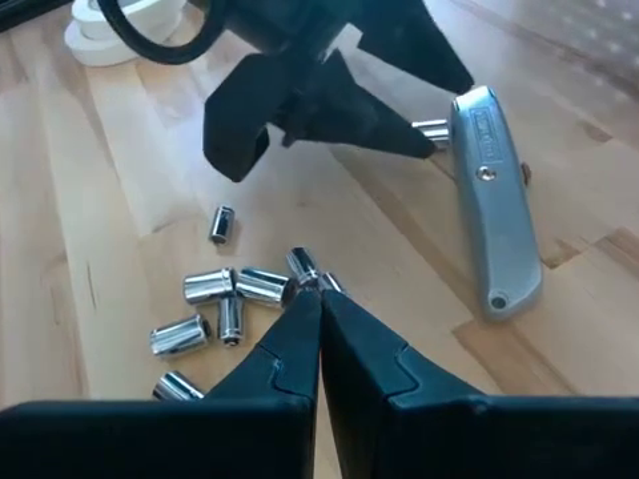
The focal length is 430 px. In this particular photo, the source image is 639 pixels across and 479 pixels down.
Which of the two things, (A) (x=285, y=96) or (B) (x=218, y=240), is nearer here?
(A) (x=285, y=96)

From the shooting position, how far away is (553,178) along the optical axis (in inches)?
9.50

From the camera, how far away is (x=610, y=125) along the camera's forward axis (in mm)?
256

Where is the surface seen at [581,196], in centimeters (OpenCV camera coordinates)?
(13.6, -2.3, 23.3)

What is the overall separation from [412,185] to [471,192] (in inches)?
1.48

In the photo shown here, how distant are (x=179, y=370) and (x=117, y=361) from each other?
3.6 cm

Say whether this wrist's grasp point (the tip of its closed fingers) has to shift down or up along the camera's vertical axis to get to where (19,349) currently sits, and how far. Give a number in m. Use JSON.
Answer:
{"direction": "down", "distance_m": 0.044}

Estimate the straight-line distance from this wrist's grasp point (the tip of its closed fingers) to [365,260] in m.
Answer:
0.12

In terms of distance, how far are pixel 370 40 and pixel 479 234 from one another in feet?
0.45

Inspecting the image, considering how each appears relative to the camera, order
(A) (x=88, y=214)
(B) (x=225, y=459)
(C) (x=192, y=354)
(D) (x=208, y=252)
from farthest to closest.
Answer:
1. (A) (x=88, y=214)
2. (D) (x=208, y=252)
3. (C) (x=192, y=354)
4. (B) (x=225, y=459)

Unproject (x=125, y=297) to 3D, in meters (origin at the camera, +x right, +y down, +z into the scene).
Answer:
(-0.110, 0.033, 0.240)

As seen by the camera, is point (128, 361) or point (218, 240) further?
point (218, 240)

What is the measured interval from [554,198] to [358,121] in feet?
0.36

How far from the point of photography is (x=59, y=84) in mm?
393

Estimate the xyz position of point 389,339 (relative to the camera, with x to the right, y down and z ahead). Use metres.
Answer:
(0.012, 0.018, 0.078)

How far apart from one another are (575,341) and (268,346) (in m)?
0.17

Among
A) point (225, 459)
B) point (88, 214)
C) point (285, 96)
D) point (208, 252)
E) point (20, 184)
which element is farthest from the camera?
point (20, 184)

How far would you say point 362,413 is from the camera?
0.224 ft

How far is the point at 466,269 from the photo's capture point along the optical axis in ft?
0.72

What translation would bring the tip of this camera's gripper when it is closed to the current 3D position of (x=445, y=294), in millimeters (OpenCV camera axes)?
(56, 9, 103)

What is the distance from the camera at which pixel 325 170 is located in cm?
27.2

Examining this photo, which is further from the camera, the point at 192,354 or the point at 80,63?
the point at 80,63

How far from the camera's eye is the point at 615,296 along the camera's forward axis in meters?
0.20

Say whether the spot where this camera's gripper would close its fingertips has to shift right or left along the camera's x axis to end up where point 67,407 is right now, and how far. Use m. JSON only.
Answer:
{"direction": "left", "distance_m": 0.024}

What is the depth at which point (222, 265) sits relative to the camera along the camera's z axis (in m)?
0.24

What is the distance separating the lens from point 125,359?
217mm

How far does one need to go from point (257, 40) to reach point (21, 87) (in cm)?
31.7
